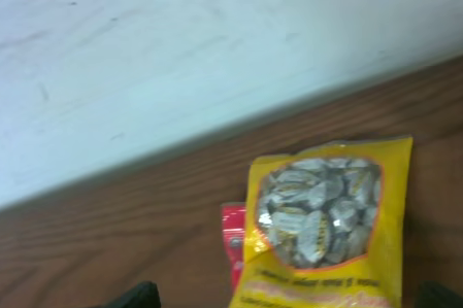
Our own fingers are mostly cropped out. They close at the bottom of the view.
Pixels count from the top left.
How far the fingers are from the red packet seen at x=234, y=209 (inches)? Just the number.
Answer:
5.8
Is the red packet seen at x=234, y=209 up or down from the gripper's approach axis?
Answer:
down
